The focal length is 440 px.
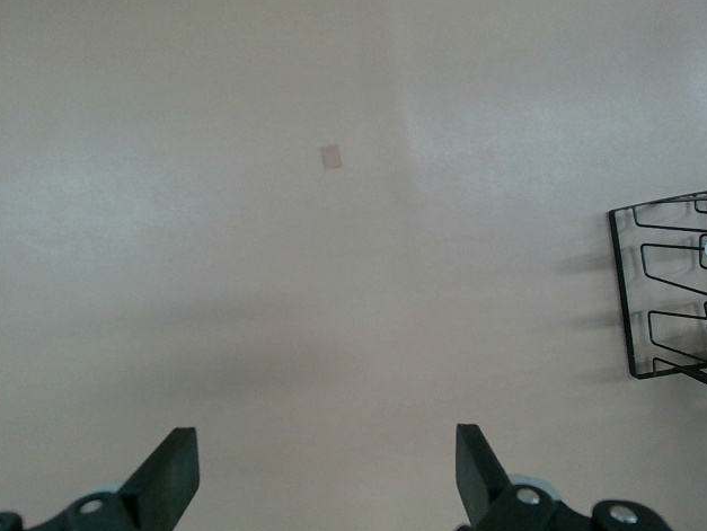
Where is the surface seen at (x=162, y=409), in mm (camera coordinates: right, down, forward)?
(-264, 200, 601)

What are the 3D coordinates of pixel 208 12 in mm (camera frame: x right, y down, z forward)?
(-182, -316, 545)

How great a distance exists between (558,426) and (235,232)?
1.655ft

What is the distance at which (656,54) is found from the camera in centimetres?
53.0

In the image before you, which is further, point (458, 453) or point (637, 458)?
point (637, 458)

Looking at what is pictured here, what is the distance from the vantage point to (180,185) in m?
0.57

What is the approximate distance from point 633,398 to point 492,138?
394 mm

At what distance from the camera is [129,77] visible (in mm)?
557

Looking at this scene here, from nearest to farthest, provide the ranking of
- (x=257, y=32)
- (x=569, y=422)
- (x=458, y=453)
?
(x=458, y=453), (x=257, y=32), (x=569, y=422)

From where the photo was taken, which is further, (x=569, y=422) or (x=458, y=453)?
(x=569, y=422)

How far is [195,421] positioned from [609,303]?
57.7cm

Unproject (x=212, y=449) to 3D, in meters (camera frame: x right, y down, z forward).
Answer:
(-0.196, 0.256, 0.604)

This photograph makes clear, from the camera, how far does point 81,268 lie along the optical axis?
23.03 inches

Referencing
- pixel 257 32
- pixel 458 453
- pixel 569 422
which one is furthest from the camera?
pixel 569 422

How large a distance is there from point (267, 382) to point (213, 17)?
47.5 cm

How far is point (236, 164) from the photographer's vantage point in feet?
1.85

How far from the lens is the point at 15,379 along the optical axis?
604 millimetres

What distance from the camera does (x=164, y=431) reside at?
1.982ft

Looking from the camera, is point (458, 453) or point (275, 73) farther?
point (275, 73)

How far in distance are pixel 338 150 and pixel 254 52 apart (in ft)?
0.53

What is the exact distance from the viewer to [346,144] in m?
0.56

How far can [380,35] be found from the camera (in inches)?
21.26

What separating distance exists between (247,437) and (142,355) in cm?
18.2
